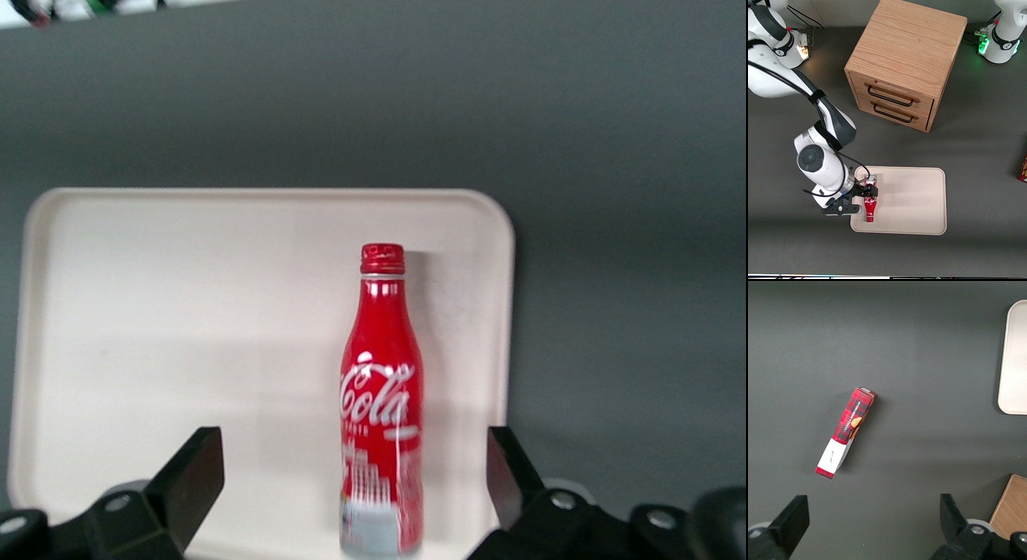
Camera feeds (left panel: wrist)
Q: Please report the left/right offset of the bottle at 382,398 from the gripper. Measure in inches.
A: 0.4 inches right
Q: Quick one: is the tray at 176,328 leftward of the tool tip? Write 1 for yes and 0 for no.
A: 1
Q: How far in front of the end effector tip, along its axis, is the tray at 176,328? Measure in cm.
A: about 19.9 centimetres
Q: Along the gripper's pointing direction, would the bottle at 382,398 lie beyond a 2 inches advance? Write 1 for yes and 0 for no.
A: 1
